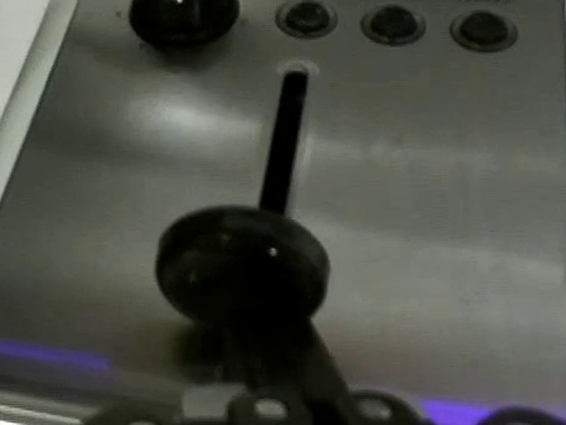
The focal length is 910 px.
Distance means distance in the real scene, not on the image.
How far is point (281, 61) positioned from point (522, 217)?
0.238 ft

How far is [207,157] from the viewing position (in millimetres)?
225

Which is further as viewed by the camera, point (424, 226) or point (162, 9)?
point (162, 9)

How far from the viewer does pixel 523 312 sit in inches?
7.93

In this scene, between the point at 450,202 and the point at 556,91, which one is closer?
the point at 450,202

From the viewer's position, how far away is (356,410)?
130 mm

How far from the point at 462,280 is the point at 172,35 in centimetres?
9.9

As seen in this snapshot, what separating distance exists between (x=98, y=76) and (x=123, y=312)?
0.07m

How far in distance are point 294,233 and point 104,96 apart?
9.0 cm

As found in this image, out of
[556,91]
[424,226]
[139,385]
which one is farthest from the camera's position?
[556,91]

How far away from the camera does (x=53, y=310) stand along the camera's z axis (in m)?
0.20

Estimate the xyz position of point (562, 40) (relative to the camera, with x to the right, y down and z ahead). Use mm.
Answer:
(68, -43, 250)

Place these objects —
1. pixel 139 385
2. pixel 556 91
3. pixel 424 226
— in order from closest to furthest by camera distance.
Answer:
pixel 139 385, pixel 424 226, pixel 556 91

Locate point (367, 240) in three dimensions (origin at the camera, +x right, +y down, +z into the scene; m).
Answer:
(0.018, 0.007, 0.212)

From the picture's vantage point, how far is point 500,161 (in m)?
0.23

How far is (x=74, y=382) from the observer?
0.626 ft

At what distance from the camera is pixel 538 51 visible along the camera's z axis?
0.25 meters

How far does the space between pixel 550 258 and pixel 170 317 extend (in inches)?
3.23

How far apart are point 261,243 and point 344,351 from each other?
41mm

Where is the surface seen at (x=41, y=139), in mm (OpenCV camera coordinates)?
(-61, -19, 227)

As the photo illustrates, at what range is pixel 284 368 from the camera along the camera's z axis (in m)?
0.14

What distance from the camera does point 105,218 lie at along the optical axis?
0.21 meters
